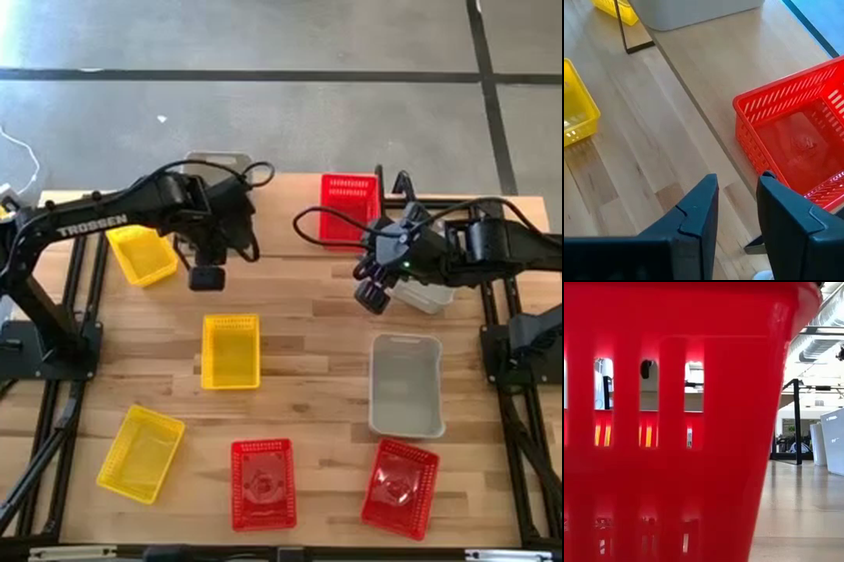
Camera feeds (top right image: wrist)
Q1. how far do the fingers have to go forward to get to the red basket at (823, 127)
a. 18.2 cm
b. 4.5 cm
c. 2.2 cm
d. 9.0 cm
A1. a

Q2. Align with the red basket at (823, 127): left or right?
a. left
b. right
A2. b

